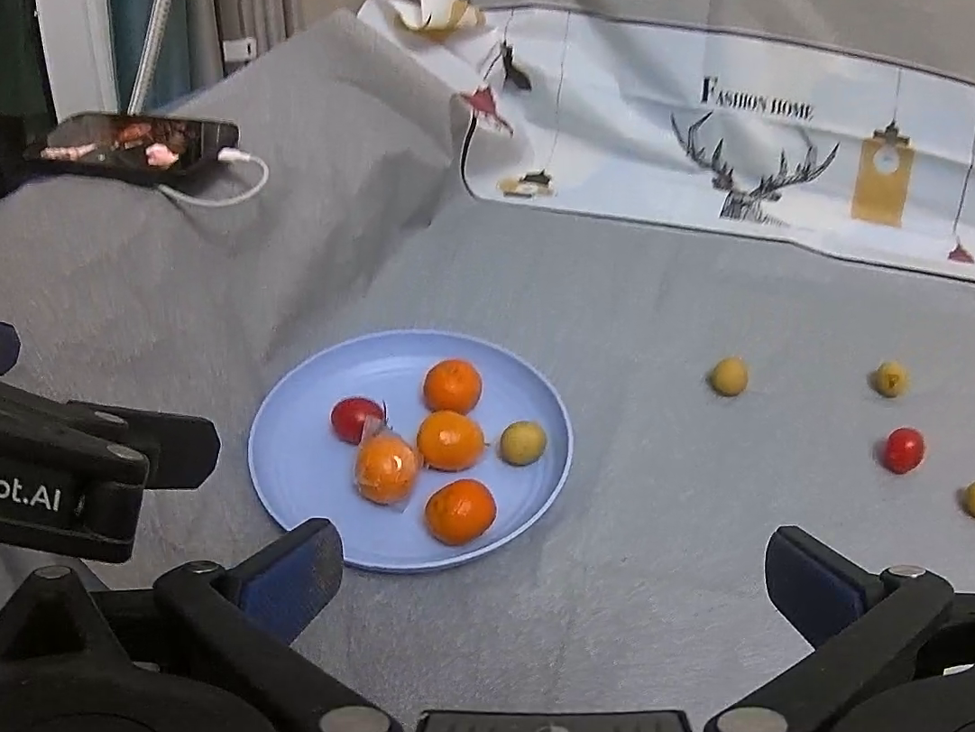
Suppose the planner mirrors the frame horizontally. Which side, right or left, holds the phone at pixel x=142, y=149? Right.
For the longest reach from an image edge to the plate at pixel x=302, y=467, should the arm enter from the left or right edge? Right.
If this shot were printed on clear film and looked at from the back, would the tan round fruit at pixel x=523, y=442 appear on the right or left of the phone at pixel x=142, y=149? Left.
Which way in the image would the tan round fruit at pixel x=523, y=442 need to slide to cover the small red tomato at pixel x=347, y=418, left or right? Left.
